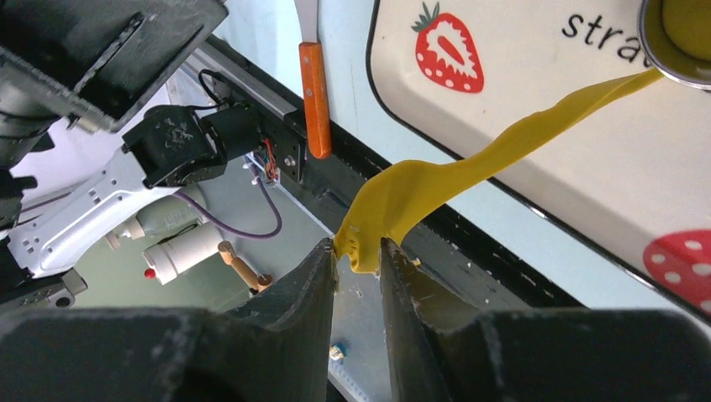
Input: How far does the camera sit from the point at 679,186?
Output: 18.8 cm.
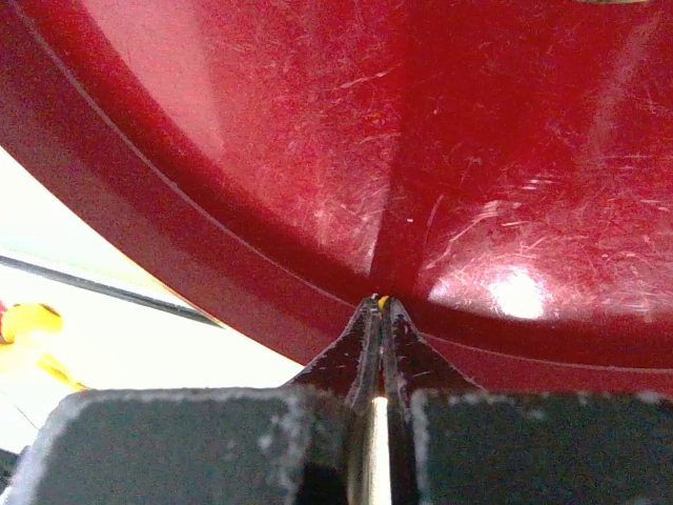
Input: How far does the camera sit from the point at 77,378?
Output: 29.0 cm.
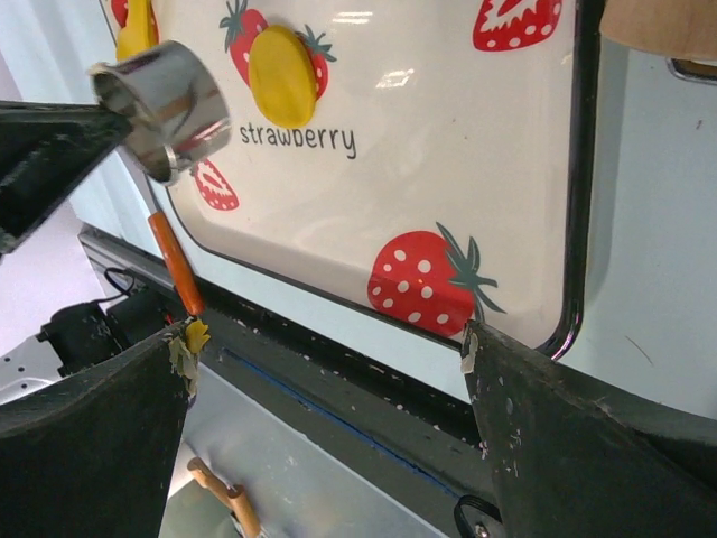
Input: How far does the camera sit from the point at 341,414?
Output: 42.1 cm.
